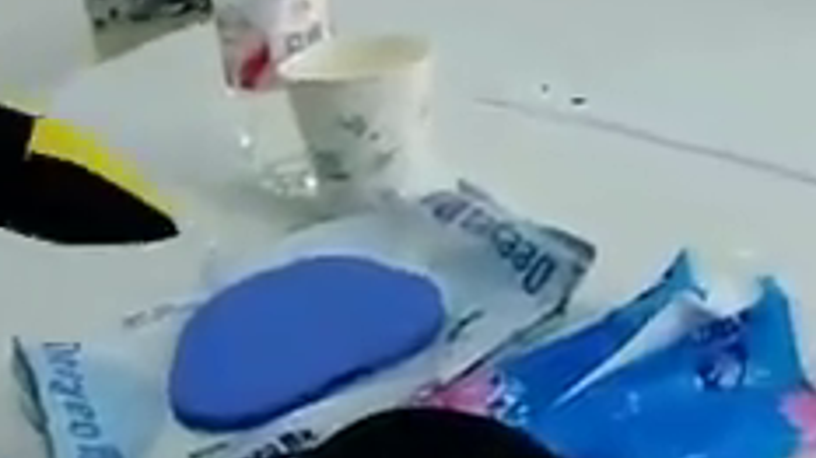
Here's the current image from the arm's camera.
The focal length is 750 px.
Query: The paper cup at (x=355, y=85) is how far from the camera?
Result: 0.320 m
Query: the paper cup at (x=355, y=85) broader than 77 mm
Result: No
